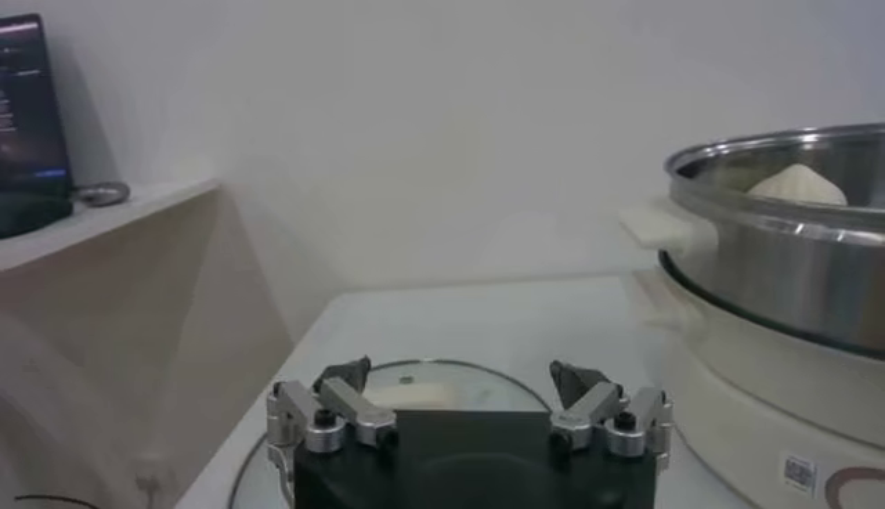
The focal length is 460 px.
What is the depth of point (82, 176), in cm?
76.2
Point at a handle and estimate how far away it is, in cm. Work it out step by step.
Pixel: (665, 228)
Edge pixels: (620, 216), (717, 235)
Apparent size = √((717 - 620)² + (235 - 216)²) = 99 px
Actual size ≈ 6.8 cm
Distance from the camera = focal length · actual size / apparent size = 460 · 6.8 / 99 = 31.6 cm
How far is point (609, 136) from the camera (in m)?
0.636
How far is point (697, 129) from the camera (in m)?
0.619
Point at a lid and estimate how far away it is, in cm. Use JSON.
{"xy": [462, 386], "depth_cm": 48.4}
